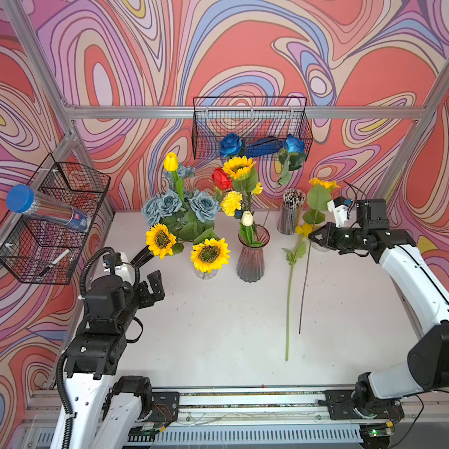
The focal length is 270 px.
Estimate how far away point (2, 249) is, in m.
0.630
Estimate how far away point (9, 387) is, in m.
0.691
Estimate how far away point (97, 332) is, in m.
0.512
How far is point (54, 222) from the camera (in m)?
0.710
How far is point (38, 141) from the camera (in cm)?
80.6
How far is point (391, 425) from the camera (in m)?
0.719
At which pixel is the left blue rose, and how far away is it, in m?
(230, 144), 0.755 m
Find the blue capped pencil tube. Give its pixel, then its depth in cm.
(21, 198), 64.0 cm
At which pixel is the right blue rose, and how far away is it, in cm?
(292, 155), 77.6 cm
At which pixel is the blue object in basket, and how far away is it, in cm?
(268, 145), 90.8 cm
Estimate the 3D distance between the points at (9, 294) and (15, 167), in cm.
32.9
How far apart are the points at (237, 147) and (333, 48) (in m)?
0.416
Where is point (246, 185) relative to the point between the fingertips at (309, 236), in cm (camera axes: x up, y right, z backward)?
14.2, -19.2, 6.1
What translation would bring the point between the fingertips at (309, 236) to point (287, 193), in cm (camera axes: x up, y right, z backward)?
16.0, -2.5, -19.8
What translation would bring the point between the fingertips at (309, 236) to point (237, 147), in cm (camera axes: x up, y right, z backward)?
24.4, -21.8, 6.8
